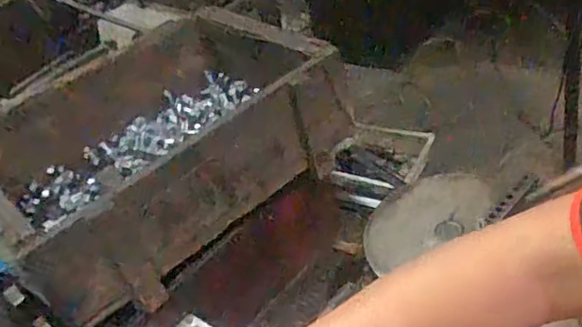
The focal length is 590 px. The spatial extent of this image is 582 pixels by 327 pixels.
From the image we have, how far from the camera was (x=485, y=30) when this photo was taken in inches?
33.11

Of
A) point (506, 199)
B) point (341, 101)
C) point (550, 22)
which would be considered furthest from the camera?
point (550, 22)

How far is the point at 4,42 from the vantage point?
1238 mm

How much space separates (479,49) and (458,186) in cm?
30.0

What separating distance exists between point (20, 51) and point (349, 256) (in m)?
0.82

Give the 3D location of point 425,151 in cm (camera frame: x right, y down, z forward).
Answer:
(22.4, -2.0, 94.6)

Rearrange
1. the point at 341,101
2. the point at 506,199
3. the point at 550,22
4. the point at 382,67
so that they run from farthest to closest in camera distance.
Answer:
the point at 382,67 > the point at 550,22 > the point at 341,101 > the point at 506,199

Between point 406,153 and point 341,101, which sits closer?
point 341,101

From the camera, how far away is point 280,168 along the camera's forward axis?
0.70 m

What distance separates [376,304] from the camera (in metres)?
0.36

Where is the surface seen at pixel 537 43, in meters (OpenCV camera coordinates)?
(0.381, -0.185, 0.868)

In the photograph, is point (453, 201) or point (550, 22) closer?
point (453, 201)

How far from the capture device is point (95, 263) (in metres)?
0.61

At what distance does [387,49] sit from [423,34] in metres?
0.06

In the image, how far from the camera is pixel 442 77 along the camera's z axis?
94.0 centimetres

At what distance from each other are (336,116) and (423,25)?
23.1 centimetres

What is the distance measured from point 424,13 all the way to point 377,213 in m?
0.31

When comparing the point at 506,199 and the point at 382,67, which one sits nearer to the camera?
the point at 506,199

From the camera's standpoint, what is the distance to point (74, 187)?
2.557 ft

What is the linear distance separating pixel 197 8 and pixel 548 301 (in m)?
0.70

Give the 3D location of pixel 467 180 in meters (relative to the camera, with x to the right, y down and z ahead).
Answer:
(0.218, 0.020, 0.697)

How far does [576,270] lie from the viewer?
0.32 metres

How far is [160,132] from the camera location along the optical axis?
2.595ft
